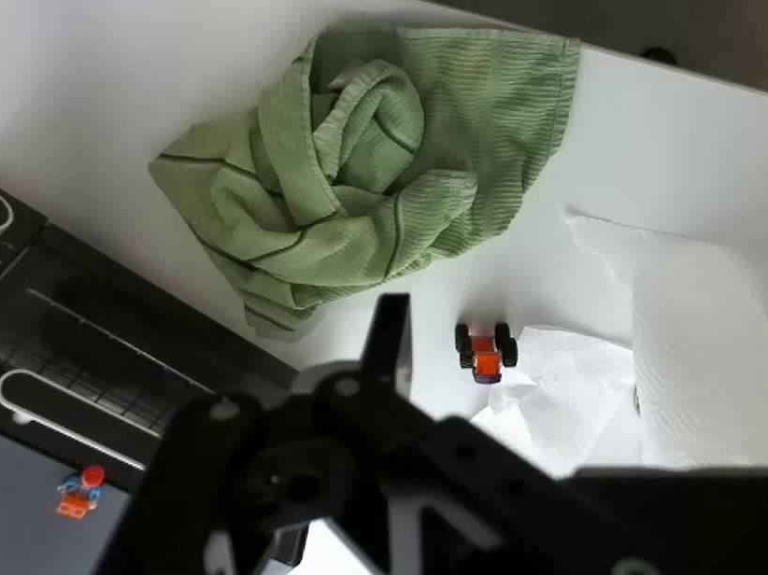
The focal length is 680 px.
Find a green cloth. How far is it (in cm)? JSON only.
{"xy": [337, 186], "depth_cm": 55.7}
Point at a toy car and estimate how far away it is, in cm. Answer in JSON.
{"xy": [487, 352], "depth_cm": 62.6}
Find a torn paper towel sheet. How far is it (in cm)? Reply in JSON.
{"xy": [723, 417], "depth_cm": 59.2}
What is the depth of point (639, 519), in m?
0.088
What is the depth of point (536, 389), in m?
0.721
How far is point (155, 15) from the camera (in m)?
0.509
